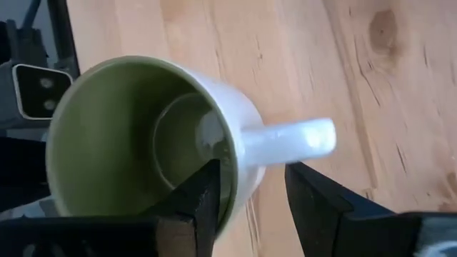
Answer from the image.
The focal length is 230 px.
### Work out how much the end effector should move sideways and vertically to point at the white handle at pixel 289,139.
12 mm right, 20 mm up.

